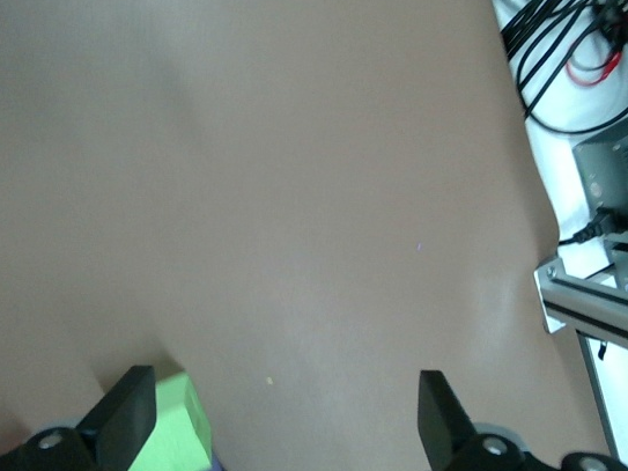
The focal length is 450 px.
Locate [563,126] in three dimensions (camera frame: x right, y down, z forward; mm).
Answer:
(271, -118, 479)

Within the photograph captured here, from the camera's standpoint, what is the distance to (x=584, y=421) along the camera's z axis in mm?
547

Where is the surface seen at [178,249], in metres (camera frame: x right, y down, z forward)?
(-0.118, 0.012, 0.392)

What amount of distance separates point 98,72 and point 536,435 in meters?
0.60

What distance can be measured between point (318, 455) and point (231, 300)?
0.618 feet

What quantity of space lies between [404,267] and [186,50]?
0.28m

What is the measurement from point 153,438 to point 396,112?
346mm

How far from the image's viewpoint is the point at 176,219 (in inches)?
15.28

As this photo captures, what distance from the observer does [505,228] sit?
0.48 meters

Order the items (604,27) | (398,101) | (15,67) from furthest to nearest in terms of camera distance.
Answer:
1. (604,27)
2. (398,101)
3. (15,67)

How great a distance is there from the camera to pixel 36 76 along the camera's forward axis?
34.4cm

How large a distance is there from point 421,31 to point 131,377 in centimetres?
40.3

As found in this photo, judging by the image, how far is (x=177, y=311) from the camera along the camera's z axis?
0.40 m

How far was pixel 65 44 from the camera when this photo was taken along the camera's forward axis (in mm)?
346

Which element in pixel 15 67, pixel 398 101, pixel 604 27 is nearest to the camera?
pixel 15 67

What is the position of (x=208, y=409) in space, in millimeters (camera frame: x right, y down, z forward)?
(-98, 162, 421)

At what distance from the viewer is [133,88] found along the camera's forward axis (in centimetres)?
36.4

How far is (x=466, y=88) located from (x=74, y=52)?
1.165 ft

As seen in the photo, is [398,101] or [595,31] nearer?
[398,101]

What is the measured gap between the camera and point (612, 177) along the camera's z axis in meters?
0.46

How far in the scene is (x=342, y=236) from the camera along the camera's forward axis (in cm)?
43.1

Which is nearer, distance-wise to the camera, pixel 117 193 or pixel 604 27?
pixel 117 193
